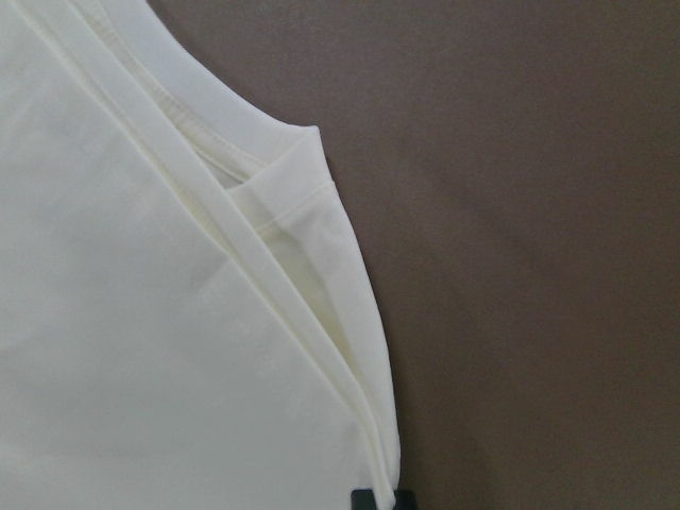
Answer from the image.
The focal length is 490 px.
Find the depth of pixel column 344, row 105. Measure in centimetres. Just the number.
19.7
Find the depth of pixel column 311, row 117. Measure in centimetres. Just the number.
19.9
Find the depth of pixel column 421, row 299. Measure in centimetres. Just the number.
18.7
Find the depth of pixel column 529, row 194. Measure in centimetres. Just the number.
18.4
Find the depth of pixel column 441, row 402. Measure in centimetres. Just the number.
18.2
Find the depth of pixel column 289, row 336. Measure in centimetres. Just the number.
18.8
